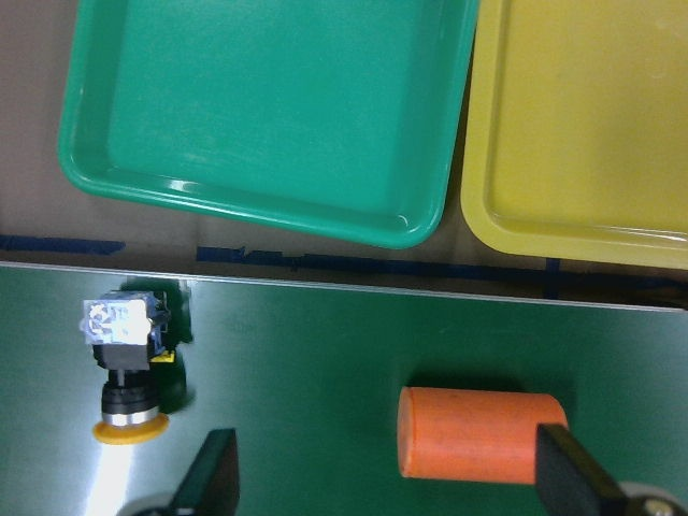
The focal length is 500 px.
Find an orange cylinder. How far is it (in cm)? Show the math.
Pixel: (474, 435)
Endpoints: (479, 480), (484, 391)
Size in pixels = sqrt((484 - 479)^2 + (480 - 391)^2) = 89 px
True size ≈ 4.5 cm
Depth = focal length * true size / size in pixels = 500 * 4.5 / 89 = 25.3 cm
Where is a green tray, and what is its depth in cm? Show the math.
Pixel: (302, 115)
Endpoints: (71, 67), (456, 127)
Size in pixels = sqrt((456 - 71)^2 + (127 - 67)^2) = 390 px
True size ≈ 24.7 cm
Depth = focal length * true size / size in pixels = 500 * 24.7 / 390 = 31.7 cm
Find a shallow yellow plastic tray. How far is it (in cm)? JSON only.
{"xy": [576, 160], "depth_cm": 34.1}
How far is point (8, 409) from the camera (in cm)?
28.1
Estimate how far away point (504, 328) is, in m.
0.283
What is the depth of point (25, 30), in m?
0.339
